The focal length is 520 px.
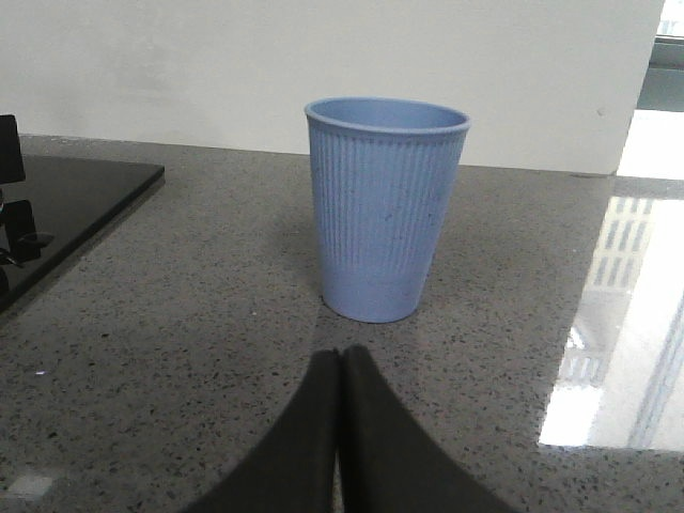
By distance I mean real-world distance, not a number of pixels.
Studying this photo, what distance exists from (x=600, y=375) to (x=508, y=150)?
0.353 metres

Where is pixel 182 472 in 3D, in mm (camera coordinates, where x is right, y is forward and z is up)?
(-58, 188, -81)

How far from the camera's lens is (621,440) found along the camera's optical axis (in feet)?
0.713

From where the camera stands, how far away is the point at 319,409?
0.264 feet

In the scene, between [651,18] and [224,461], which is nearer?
[224,461]

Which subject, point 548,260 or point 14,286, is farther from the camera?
point 548,260

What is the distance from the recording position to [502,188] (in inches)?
19.65

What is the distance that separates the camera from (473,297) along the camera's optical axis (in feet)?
1.033

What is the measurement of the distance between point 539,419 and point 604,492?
0.038 m

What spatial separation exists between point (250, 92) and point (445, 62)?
0.204m

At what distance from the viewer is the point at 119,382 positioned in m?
0.228

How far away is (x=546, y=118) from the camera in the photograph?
549 mm

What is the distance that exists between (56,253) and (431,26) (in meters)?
0.400

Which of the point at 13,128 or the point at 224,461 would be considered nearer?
the point at 224,461

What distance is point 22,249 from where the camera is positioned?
31.8 centimetres

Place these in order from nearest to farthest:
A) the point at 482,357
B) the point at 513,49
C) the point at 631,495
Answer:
the point at 631,495 → the point at 482,357 → the point at 513,49

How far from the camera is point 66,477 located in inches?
7.21

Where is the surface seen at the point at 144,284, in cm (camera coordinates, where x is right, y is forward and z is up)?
(-11.6, 30.2, -2.3)

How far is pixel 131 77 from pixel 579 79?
1.509 feet

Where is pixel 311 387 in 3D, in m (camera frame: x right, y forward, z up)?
(-0.006, 0.089, -0.024)

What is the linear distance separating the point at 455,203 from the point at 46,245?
0.314 meters

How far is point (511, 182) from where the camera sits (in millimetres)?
518

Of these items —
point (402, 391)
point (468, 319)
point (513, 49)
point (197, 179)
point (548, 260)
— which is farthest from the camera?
point (513, 49)
